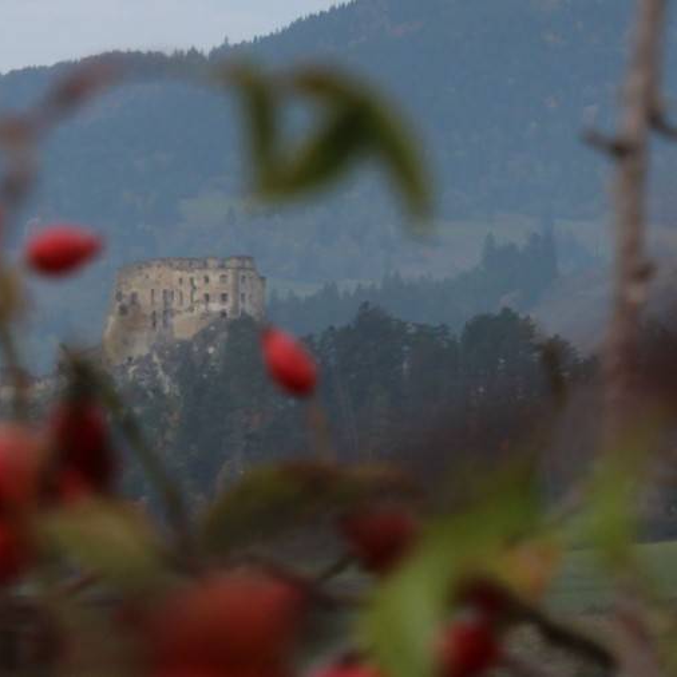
Query: Along whichever side is longest, how long is the green leaf near (284, 501)? No need to be exact.
Result: about 3 centimeters
